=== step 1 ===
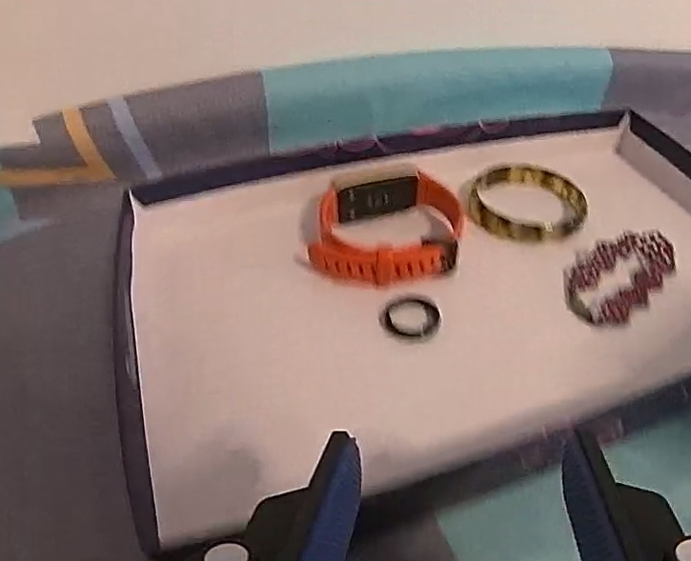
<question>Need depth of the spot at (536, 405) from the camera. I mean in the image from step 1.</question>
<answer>20.0 centimeters</answer>
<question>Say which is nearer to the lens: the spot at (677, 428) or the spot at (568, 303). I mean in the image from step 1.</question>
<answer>the spot at (677, 428)</answer>
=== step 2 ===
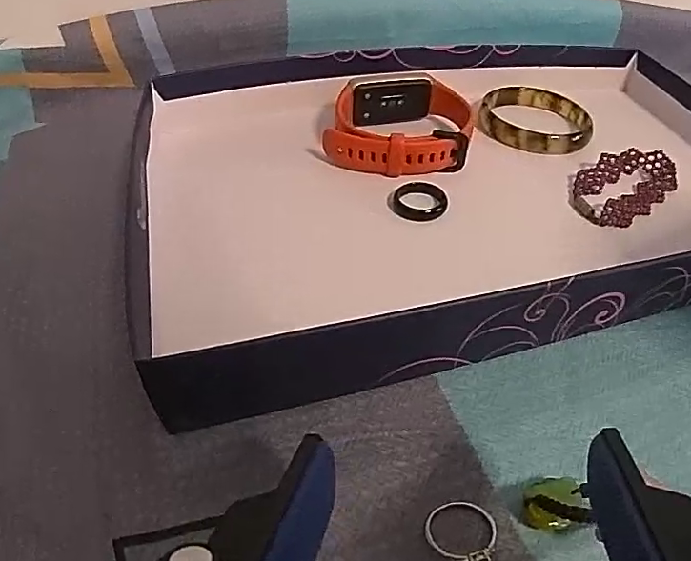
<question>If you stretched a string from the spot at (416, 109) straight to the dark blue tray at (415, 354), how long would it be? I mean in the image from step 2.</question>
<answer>16.3 centimeters</answer>
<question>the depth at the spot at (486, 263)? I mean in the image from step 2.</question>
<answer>21.4 centimeters</answer>
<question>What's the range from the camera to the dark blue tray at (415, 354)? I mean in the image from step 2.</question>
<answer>16.6 centimeters</answer>
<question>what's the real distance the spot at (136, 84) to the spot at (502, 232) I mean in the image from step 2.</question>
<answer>24.9 centimeters</answer>
